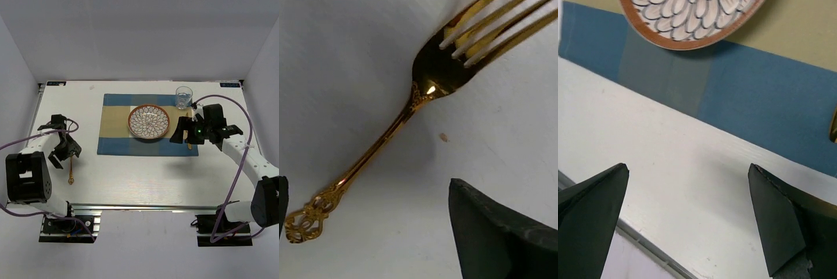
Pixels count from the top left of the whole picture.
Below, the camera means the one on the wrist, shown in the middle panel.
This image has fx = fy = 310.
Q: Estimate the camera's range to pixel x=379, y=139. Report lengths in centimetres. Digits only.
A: 16.1
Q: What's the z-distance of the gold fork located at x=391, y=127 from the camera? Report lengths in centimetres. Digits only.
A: 15.6
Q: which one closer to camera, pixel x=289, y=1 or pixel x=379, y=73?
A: pixel x=289, y=1
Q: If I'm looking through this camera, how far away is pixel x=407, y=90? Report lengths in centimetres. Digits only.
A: 14.6
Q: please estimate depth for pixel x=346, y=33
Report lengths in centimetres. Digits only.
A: 13.0
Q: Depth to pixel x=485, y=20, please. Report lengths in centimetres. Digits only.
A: 13.0
